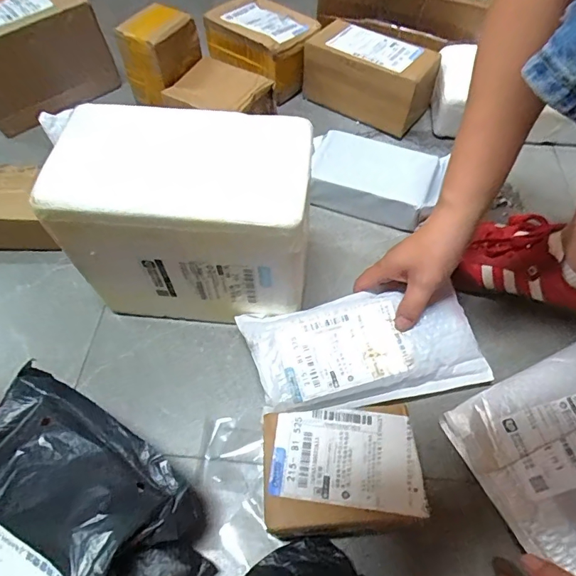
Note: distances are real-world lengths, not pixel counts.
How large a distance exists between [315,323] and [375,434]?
0.13 metres

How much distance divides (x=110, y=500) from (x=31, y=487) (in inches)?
2.58

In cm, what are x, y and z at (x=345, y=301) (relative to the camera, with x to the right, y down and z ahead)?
(6.2, 1.5, 47.0)

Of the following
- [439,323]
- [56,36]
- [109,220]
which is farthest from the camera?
[56,36]

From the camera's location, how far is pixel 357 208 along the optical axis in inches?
22.99

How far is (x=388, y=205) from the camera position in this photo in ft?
1.85

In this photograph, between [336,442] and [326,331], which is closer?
[336,442]

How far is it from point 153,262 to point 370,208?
0.985ft

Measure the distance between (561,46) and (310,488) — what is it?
0.34 metres

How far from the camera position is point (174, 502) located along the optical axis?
33.3 centimetres

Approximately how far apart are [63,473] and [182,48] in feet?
1.96

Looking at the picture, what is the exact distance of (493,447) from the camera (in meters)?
0.42

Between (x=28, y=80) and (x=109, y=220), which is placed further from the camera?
(x=28, y=80)

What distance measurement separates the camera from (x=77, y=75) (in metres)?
0.73

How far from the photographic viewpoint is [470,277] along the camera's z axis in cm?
52.0

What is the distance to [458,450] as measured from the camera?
0.43m

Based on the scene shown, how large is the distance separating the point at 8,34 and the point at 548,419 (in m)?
0.83

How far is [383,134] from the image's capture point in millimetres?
703

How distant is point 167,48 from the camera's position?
0.63m

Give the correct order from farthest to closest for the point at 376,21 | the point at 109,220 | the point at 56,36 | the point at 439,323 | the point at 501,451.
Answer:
1. the point at 376,21
2. the point at 56,36
3. the point at 439,323
4. the point at 501,451
5. the point at 109,220

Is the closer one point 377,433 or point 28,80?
point 377,433

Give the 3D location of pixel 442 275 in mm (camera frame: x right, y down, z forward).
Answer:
(152, -12, 425)

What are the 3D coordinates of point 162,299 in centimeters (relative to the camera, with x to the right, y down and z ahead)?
(-13.9, 1.3, 47.8)
